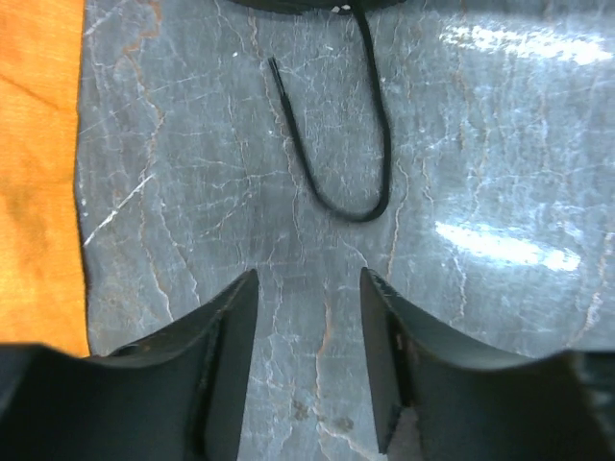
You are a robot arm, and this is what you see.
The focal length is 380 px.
For this image, is the spot at pixel <139, 222> less than 20 in away from the camera?
Yes
Tell me the distance from the viewpoint to the spot at pixel <254, 147>. Answer in inches. Round it. Use a full sentence.
Seen from the camera, the spot at pixel <254, 147> lies at a depth of 7 in.
For my depth test, please say which of the spot at pixel <173, 244> and the spot at pixel <307, 153> is the farther object. Use a full sentence.
Measured from the camera, the farther of the spot at pixel <173, 244> and the spot at pixel <307, 153> is the spot at pixel <173, 244>.
